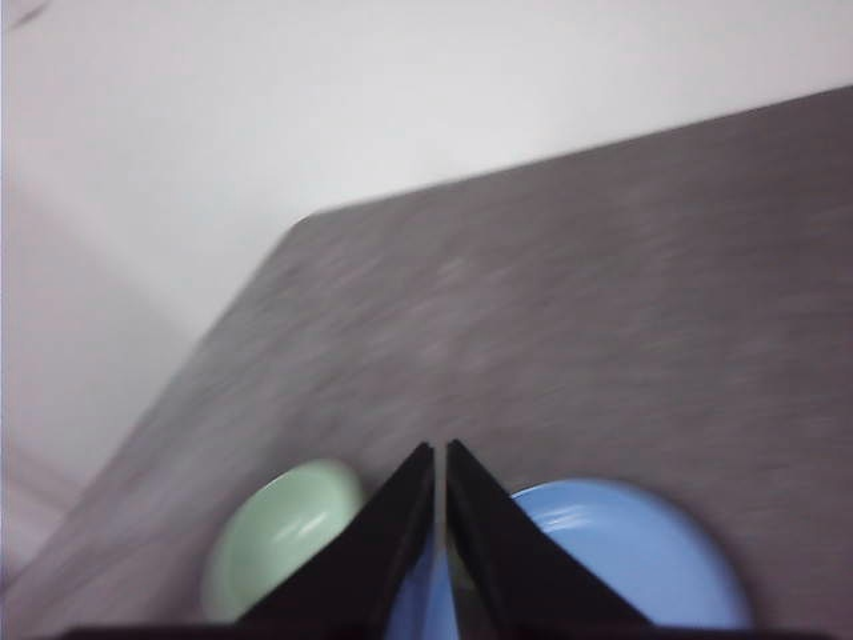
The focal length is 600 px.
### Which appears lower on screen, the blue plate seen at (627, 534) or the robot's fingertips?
The blue plate seen at (627, 534)

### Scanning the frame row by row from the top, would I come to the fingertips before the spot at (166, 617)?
Yes

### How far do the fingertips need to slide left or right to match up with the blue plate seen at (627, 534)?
Right 12.4 centimetres

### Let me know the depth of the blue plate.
Around 39.6 centimetres

